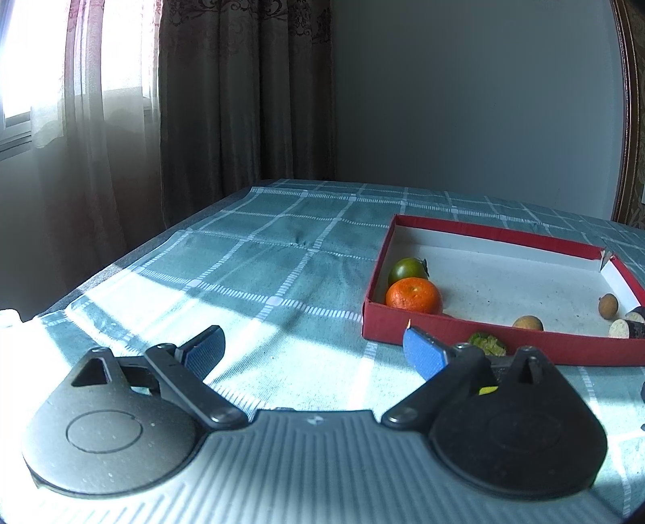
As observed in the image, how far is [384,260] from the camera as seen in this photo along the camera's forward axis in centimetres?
28.5

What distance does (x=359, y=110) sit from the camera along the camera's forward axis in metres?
1.185

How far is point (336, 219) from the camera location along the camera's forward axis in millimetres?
435

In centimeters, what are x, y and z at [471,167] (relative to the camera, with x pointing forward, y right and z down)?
(104.5, 62.1, -35.3)

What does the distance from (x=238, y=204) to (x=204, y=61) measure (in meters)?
0.508

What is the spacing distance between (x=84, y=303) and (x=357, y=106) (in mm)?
1240

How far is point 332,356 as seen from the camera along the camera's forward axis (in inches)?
7.84

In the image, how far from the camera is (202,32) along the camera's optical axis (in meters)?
0.635

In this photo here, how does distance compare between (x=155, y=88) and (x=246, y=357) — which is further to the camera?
(x=155, y=88)

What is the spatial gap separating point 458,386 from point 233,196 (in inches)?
22.52

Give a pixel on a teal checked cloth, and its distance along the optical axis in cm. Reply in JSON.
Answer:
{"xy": [282, 262], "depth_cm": 31.8}

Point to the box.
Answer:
(400, 327)

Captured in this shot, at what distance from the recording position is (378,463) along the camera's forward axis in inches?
1.77

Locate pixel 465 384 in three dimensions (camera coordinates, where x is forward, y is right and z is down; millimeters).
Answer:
(71, 42, 36)

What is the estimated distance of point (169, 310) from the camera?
24.2cm

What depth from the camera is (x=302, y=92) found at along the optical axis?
41.91 inches

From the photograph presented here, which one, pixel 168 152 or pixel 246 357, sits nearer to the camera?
pixel 246 357

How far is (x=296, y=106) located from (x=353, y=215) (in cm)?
83.2

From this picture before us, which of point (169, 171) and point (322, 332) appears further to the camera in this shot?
point (169, 171)
